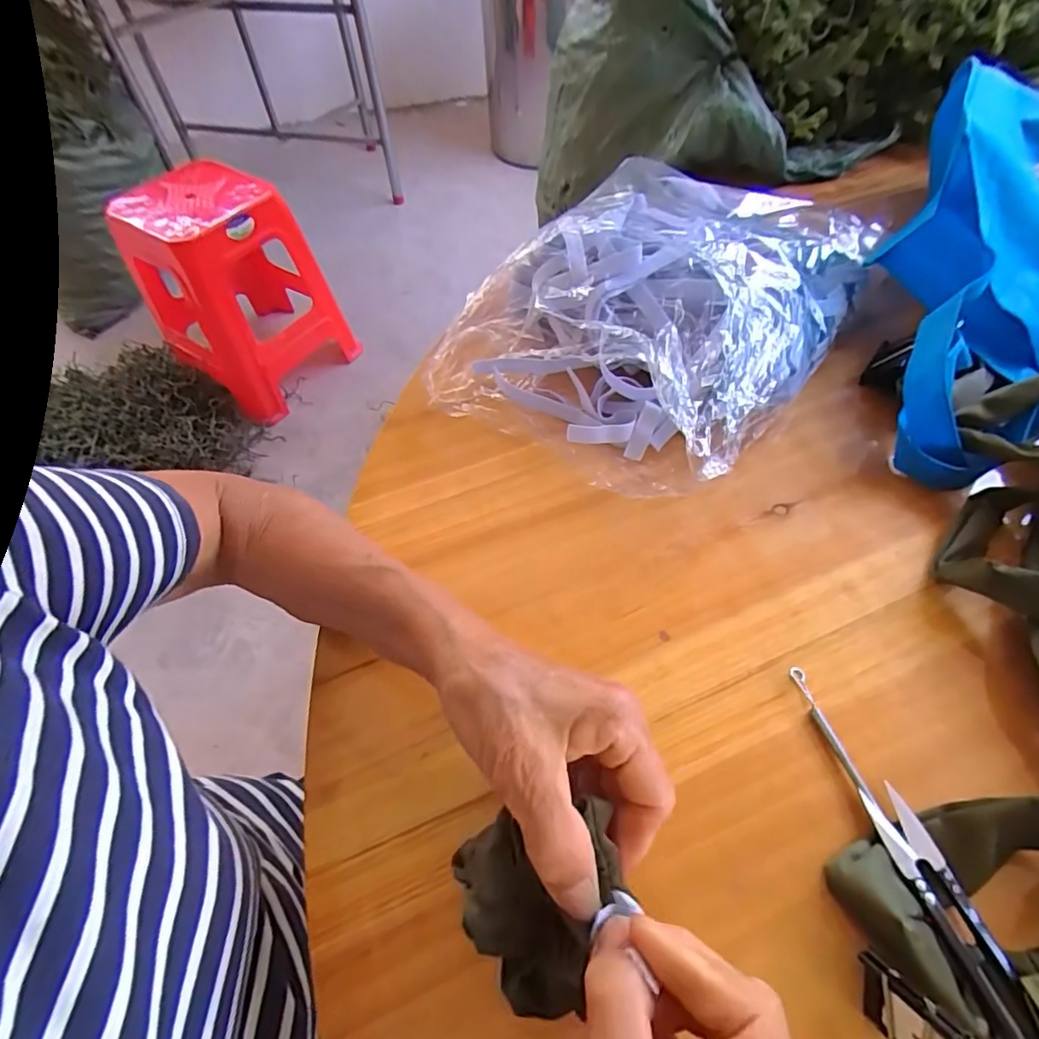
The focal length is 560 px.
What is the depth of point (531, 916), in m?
0.193
